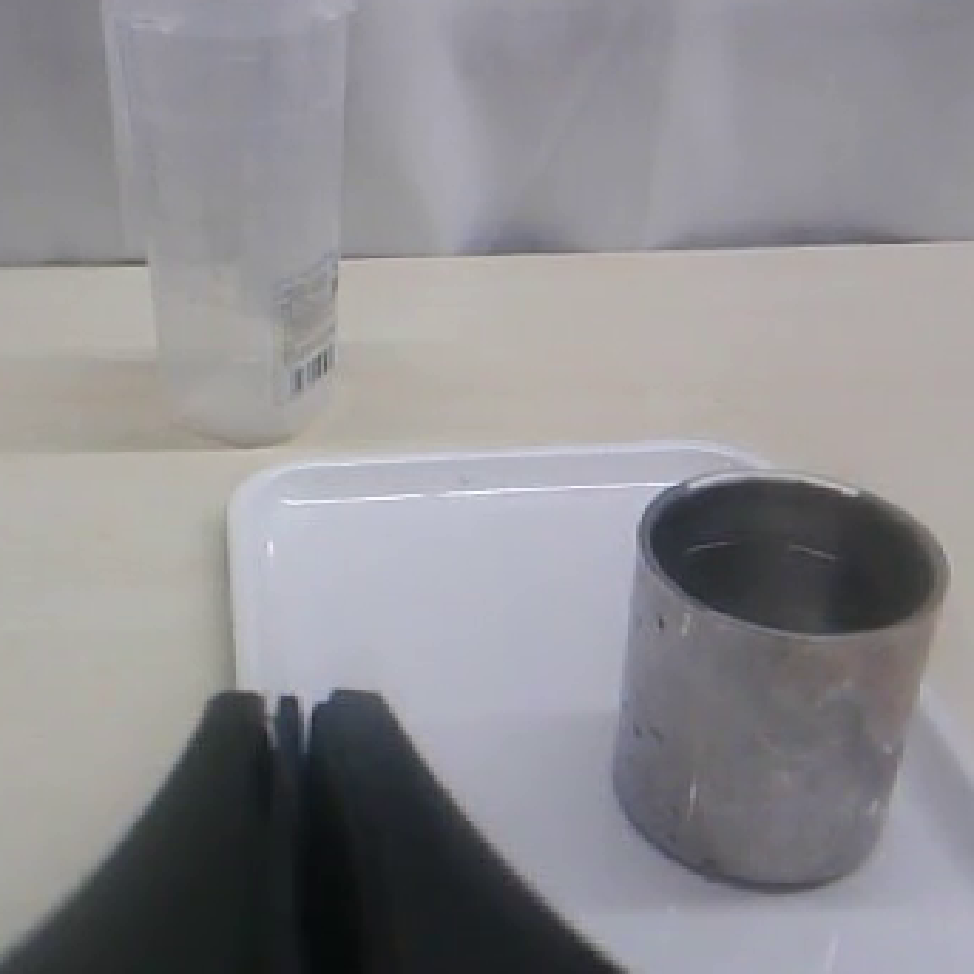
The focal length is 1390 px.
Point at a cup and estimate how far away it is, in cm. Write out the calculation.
Position in the image: (785, 597)
Endpoints: (710, 872), (814, 477)
Size in pixels = sqrt((814 - 710)**2 + (872 - 477)**2) = 408 px
Actual size ~ 10.3 cm
Distance = focal length * actual size / size in pixels = 1390 * 10.3 / 408 = 35.1 cm
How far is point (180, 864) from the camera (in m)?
0.085
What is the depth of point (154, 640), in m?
0.435
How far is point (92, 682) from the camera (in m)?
0.418
